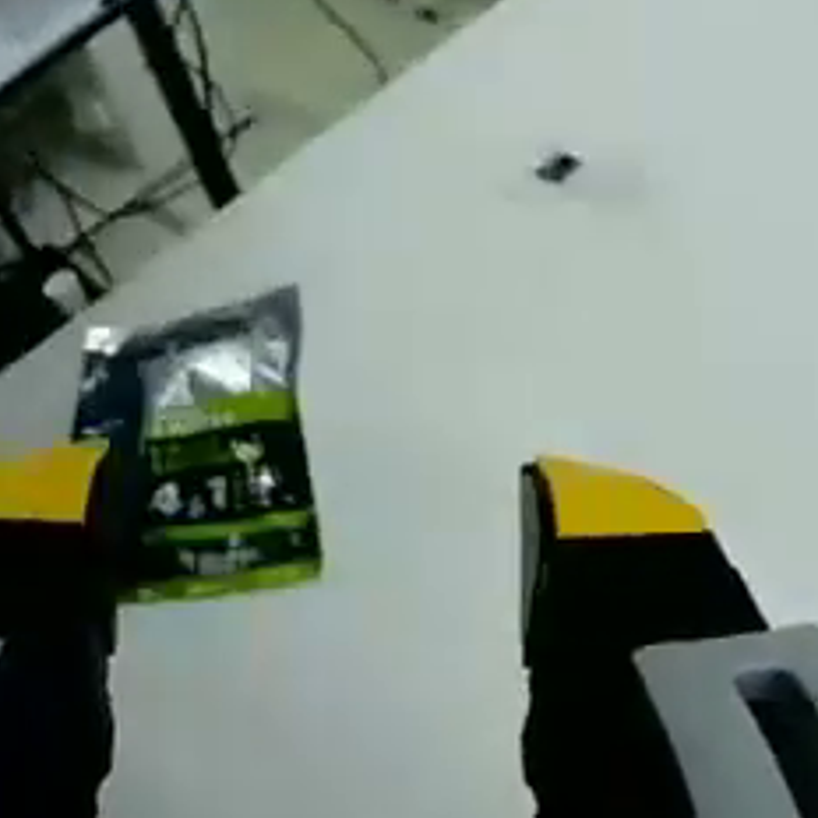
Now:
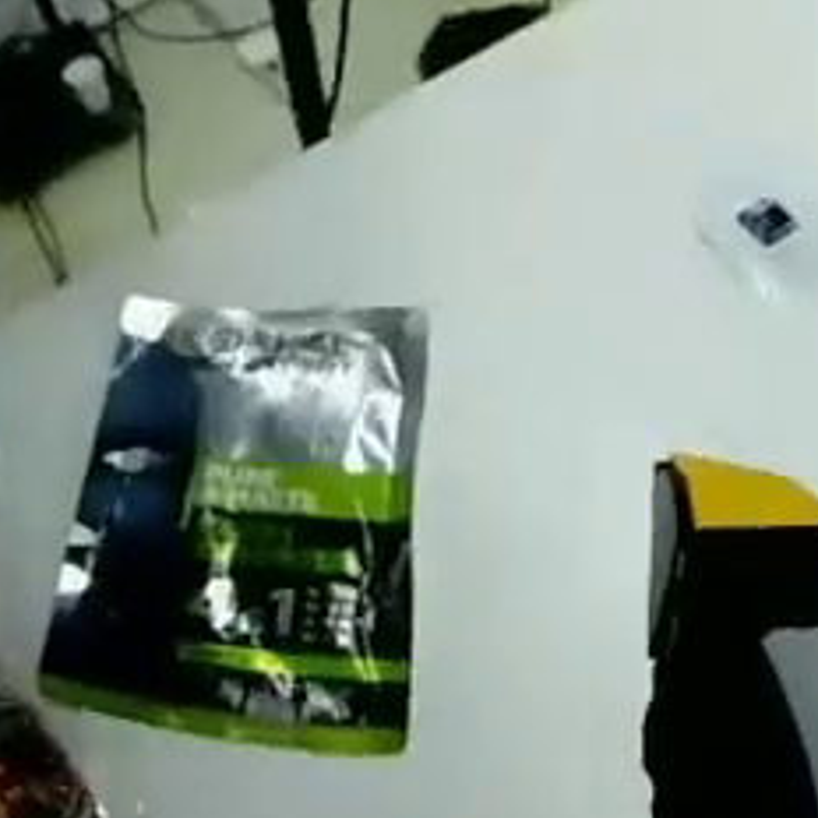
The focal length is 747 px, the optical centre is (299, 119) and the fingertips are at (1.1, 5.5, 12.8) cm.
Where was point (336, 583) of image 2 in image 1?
[254, 464]
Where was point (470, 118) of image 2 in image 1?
[337, 161]
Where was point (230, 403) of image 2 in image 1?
[165, 375]
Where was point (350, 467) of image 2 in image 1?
[255, 390]
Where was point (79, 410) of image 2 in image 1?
[63, 412]
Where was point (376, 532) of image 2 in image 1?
[277, 427]
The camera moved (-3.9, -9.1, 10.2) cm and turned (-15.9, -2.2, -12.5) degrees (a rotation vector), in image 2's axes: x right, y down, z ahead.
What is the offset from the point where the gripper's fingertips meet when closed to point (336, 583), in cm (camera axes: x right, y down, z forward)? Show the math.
In image 1: (254, 464)
Lens distortion: too large to triangulate
Depth by eye ≈ 19.7 cm
Right of the camera ≈ 1.1 cm
Down from the camera ≈ 14.3 cm
From the fingertips = (right, down, depth) - fingertips = (1.1, 14.3, 19.7) - (1.1, 5.5, 12.8) = (0.0, 8.8, 6.9) cm
Is that point where the fingertips would close? no
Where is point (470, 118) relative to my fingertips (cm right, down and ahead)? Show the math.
In image 1: (337, 161)
Lens distortion: small
Without the rotation = (337, 161) rotated by (15.9, 2.2, 12.5) degrees = (380, -37)
Parallax in y = -37 - 118 = -155 px
Pixels from centre = -37 - 119 = -156 px
Depth = (focal length · move down - pixels from centre · move ahead) / parallax = (747 · (-9.1) - (-156) · 10.2) / (-155) = (-6797.7 - (-1591.2)) / (-155) = -5206.5 / (-155) = 33.6 cm
Right of the camera ≈ 7.9 cm
Down from the camera ≈ -0.1 cm
From the fingertips = (right, down, depth) - fingertips = (7.9, -0.1, 33.6) - (1.1, 5.5, 12.8) = (6.8, -5.6, 20.8) cm
Is that point where the fingertips would close? no
